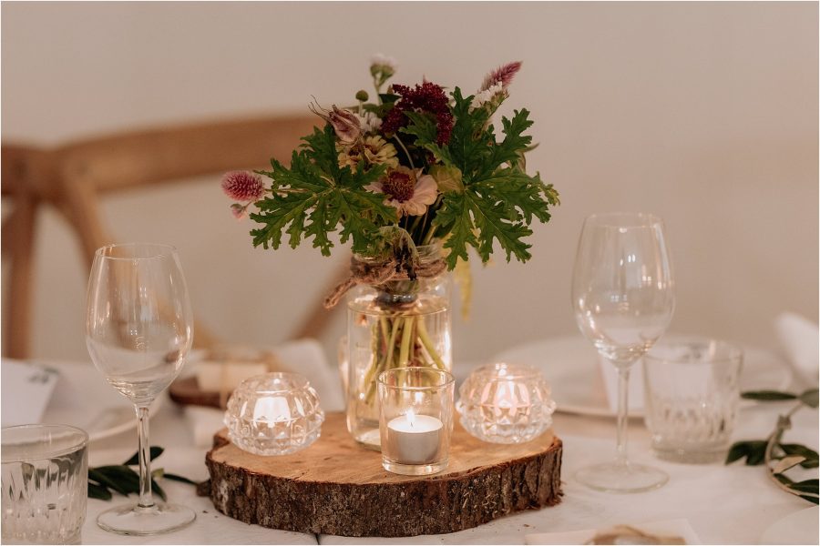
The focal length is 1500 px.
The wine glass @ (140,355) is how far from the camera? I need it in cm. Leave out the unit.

102.4

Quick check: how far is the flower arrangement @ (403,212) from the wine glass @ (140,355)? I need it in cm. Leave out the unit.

21.3

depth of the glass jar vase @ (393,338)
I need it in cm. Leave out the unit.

112.1

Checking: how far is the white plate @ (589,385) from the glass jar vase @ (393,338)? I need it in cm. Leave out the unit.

28.1

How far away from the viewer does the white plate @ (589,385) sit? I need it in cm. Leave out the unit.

133.7

